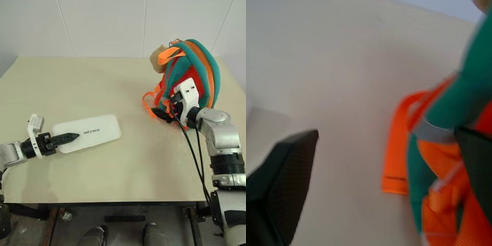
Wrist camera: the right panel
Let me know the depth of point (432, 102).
98 millimeters
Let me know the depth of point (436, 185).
119 millimeters
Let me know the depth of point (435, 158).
114 millimeters
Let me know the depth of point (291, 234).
70 millimeters
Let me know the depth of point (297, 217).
74 millimeters
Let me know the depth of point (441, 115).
94 millimeters
